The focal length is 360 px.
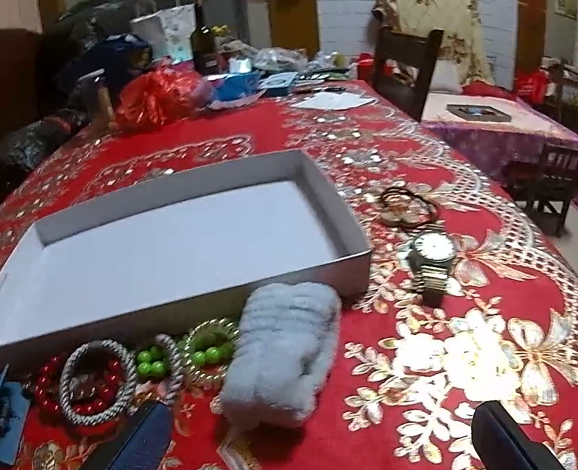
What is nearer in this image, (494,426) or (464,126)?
(494,426)

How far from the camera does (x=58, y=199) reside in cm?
51.5

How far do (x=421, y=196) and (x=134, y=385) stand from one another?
1.008ft

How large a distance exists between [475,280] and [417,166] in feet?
0.71

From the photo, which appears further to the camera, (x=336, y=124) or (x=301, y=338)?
(x=336, y=124)

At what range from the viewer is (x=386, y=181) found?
38.7cm

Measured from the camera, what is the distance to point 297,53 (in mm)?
1068

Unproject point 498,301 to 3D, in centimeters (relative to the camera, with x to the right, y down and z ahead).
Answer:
(14.8, 4.2, 22.0)

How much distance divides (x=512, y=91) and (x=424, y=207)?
3223 mm

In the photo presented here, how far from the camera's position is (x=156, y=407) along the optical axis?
0.321 ft

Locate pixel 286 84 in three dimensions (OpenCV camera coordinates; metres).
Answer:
(-0.012, -0.378, 0.843)

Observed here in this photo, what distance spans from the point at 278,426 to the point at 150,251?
8.73 inches

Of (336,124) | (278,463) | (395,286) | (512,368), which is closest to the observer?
(278,463)

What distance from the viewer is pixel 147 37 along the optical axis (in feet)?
3.22

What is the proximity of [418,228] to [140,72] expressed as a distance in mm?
944

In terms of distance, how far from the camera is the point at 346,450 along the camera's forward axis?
0.493 feet

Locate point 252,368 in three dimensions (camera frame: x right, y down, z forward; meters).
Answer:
(-0.018, 0.064, 0.163)

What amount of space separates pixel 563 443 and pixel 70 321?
0.36 metres

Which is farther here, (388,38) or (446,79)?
(446,79)

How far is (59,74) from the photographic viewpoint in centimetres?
80.8

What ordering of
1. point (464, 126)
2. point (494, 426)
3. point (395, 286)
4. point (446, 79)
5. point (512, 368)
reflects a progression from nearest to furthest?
point (494, 426) < point (512, 368) < point (395, 286) < point (464, 126) < point (446, 79)

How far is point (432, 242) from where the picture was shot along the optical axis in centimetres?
26.3

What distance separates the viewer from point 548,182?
4.524 ft
